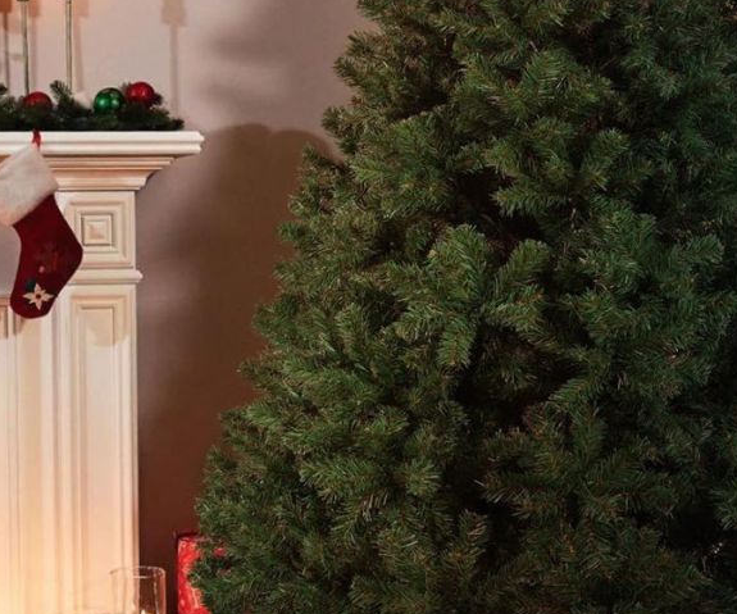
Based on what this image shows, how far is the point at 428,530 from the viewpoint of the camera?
221 centimetres

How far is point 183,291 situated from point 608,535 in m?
1.47

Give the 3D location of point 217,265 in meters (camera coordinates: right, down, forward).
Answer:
(-0.32, -0.09, 3.39)

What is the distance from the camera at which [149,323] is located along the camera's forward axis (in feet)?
11.0

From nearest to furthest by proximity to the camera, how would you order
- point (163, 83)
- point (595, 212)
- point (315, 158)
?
point (595, 212) → point (315, 158) → point (163, 83)

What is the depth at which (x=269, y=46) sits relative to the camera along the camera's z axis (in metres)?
3.39

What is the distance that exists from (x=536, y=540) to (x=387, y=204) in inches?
19.8

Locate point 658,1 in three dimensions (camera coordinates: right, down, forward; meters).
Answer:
(0.39, -0.41, 2.19)

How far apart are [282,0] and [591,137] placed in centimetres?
138

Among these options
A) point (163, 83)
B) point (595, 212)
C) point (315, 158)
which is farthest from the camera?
point (163, 83)

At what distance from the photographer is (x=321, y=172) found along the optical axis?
2551mm

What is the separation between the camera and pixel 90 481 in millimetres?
3048

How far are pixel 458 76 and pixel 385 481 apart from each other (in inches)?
22.9

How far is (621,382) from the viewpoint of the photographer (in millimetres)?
2136

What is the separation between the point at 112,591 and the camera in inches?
119

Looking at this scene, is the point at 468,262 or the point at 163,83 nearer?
the point at 468,262

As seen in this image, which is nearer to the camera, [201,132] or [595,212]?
[595,212]

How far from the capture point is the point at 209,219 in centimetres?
339

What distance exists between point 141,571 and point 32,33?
1102 mm

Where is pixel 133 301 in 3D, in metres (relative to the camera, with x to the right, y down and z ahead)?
(-0.44, -0.01, 3.07)

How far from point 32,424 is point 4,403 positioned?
0.07 meters

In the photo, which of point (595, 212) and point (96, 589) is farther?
point (96, 589)

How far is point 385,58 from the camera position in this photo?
2405mm
